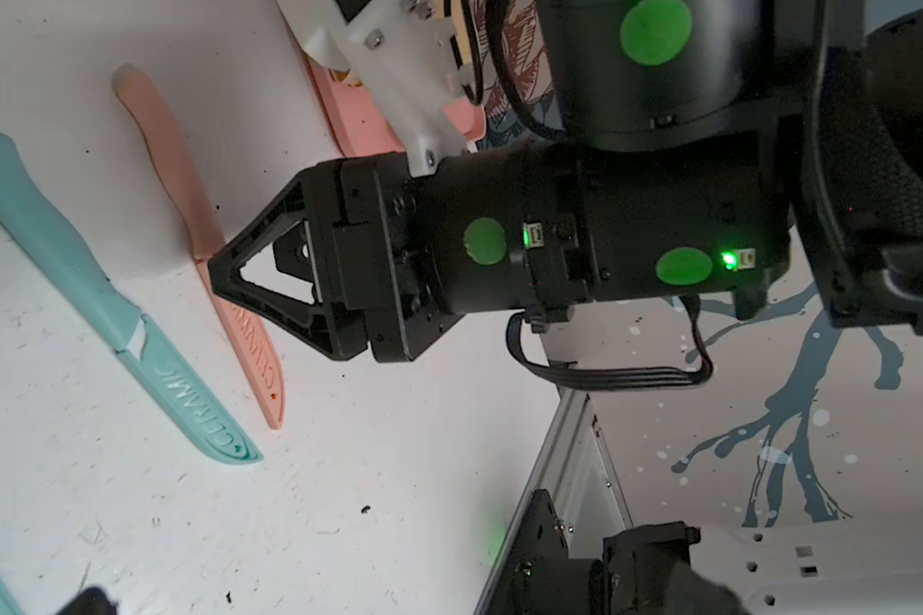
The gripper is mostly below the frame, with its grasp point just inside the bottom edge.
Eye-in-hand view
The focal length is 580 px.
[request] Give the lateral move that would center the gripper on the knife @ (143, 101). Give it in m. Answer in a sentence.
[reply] Measured sideways from the fingers, the position of the knife @ (143, 101) is 0.117 m to the left.
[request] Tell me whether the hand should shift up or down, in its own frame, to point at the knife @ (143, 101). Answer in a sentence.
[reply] For pointing at the knife @ (143, 101), the required vertical shift in the gripper frame is up.
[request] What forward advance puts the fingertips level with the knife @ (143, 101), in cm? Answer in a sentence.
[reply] Along the gripper's pointing direction, the knife @ (143, 101) lies ahead of the fingertips by 21.4 cm.
